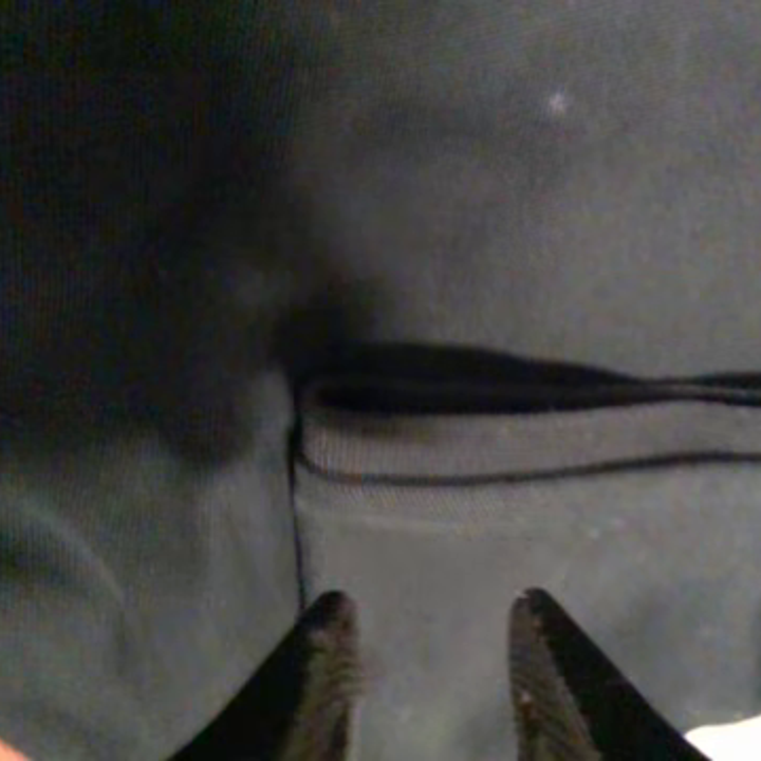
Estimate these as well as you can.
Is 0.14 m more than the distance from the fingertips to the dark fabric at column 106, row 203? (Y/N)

Y

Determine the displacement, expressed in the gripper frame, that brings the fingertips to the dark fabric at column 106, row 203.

left: 0.053 m, up: 0.049 m, forward: 0.043 m

